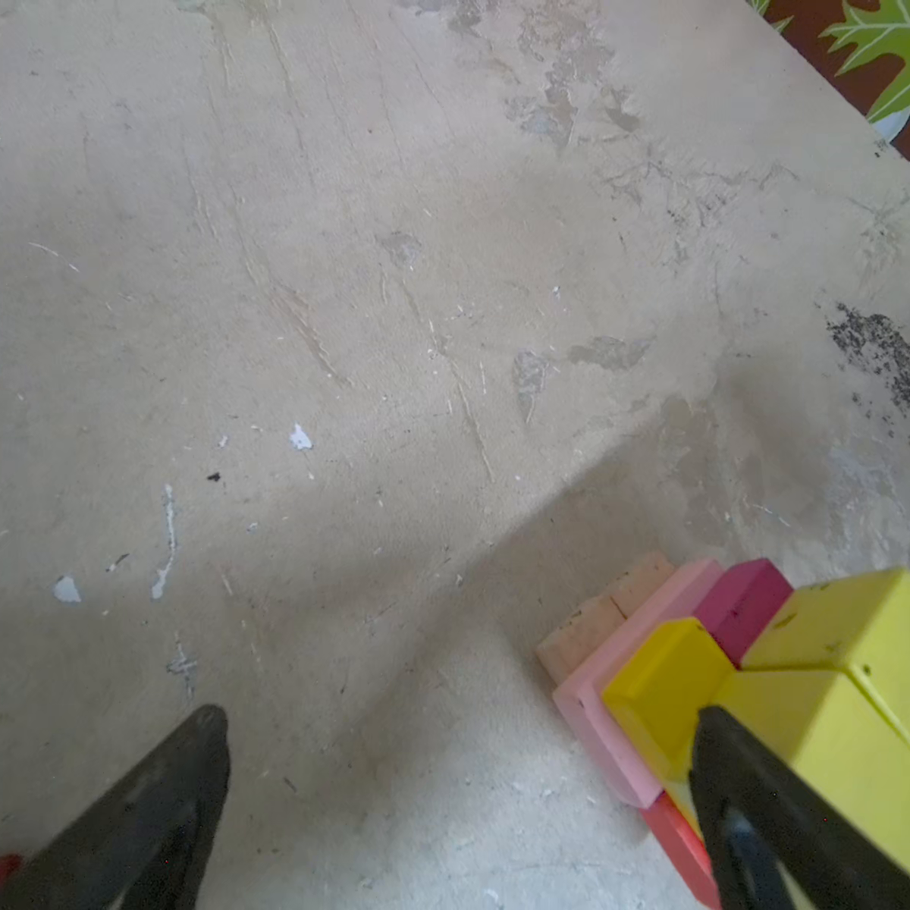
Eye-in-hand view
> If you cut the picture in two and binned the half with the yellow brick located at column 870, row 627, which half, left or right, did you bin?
right
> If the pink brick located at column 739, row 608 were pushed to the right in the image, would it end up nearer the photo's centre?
no
